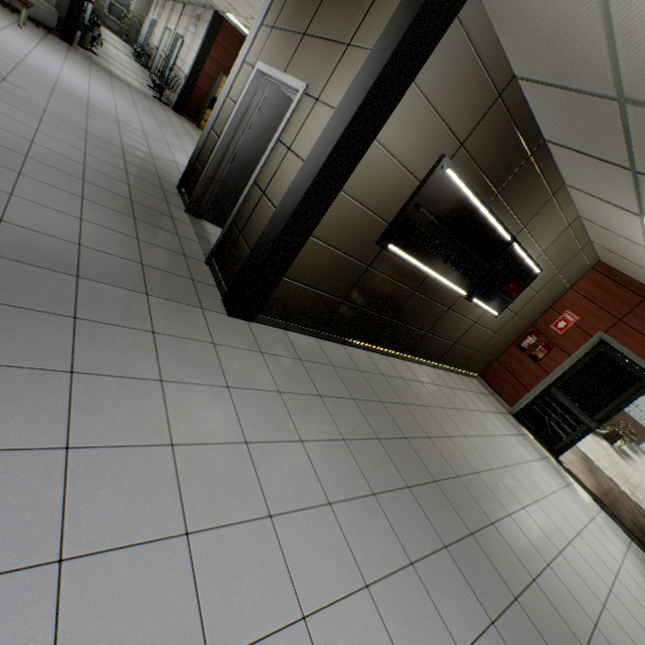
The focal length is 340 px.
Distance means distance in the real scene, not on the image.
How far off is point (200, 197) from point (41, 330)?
3.43 m

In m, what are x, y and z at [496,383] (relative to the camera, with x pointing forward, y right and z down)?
(7.34, 3.75, 1.33)

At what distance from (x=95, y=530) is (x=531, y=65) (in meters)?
4.28

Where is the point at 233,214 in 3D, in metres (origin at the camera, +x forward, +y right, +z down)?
(3.84, -1.00, -1.21)

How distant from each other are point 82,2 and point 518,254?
43.4ft

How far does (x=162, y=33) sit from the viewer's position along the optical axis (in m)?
17.3

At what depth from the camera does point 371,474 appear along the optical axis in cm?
284

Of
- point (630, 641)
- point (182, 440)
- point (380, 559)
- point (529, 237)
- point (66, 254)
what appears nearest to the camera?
point (182, 440)

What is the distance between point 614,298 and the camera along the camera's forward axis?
6.21 metres

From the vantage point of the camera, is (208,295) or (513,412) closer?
(208,295)

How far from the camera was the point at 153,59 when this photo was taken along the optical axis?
17.7 m

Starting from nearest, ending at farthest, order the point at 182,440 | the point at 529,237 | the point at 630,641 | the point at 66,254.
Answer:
the point at 182,440 → the point at 66,254 → the point at 630,641 → the point at 529,237

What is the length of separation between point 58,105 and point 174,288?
4.61 m

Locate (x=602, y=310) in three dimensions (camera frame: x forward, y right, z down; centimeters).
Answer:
(630, 521, -23)

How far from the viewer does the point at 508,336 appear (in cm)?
700

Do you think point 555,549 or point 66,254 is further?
point 555,549

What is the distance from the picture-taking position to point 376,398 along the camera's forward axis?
398 cm

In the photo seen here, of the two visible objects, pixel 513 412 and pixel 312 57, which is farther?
pixel 513 412

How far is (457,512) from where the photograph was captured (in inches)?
124

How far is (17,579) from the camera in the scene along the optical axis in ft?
4.02

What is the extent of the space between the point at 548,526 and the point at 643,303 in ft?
14.6

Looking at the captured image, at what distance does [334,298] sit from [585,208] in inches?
150

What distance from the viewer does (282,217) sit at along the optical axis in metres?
3.13
